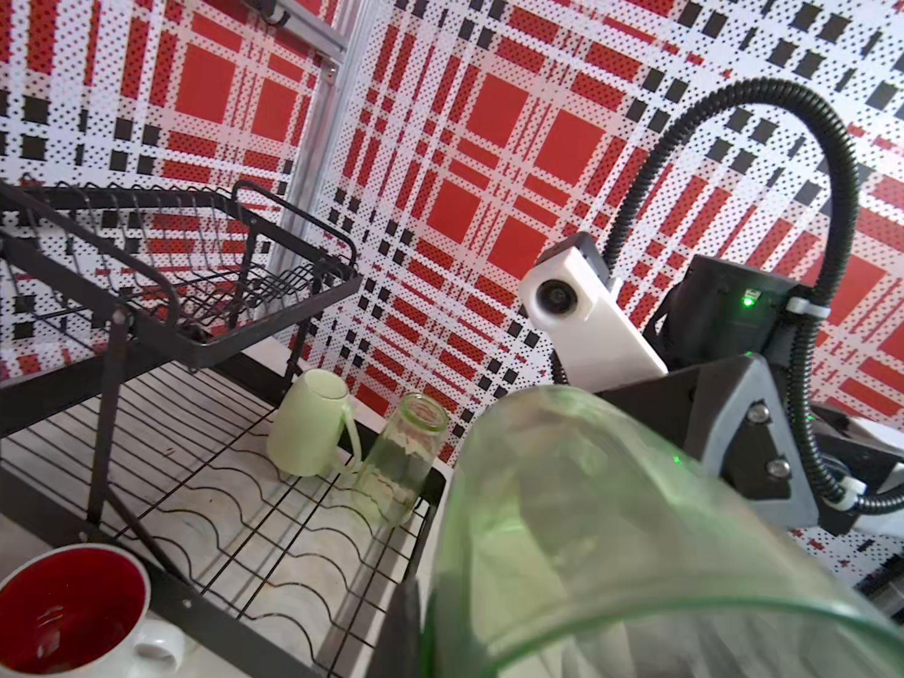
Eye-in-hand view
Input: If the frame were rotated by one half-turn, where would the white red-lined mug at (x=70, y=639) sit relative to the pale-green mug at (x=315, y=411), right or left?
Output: right
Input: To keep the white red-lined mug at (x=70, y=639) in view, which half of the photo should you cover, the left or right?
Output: right
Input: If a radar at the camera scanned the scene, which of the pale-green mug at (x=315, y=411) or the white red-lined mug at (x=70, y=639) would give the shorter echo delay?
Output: the white red-lined mug
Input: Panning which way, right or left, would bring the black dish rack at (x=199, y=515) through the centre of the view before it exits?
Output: left
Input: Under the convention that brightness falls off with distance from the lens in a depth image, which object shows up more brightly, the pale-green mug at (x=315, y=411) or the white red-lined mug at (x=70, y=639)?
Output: the white red-lined mug
